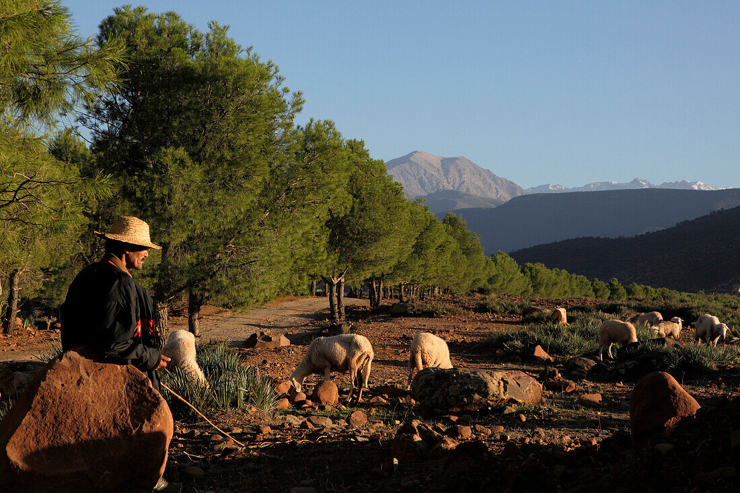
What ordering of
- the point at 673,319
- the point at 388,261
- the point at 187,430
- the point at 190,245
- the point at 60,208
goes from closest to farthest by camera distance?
the point at 187,430
the point at 60,208
the point at 190,245
the point at 673,319
the point at 388,261

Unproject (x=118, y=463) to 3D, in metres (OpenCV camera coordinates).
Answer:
(-1.78, 1.54, 3.46)

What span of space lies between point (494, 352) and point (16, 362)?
11288 mm

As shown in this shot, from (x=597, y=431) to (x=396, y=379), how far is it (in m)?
4.77

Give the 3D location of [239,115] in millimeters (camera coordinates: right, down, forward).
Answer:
(-3142, -3150, 11742)

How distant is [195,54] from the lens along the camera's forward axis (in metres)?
12.2

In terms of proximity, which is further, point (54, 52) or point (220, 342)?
point (220, 342)

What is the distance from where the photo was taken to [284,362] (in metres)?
11.8

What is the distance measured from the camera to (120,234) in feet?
12.7

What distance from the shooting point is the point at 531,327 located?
16.9m

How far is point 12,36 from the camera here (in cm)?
542

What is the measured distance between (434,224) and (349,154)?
16.6 metres

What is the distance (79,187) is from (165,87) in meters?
5.08

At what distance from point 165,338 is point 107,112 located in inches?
225

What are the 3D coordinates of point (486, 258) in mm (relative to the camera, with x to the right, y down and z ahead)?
(13521, 1403, 56656)

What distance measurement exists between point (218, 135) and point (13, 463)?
937cm

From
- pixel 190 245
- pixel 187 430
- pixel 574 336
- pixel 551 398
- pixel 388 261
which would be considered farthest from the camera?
pixel 388 261

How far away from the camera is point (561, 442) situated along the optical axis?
16.2 feet

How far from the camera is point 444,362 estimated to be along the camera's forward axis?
998 centimetres

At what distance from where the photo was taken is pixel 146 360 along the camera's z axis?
3.73 m

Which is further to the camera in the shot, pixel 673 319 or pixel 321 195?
pixel 673 319

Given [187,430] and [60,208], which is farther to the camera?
[60,208]

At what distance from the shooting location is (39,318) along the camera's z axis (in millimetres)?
22391
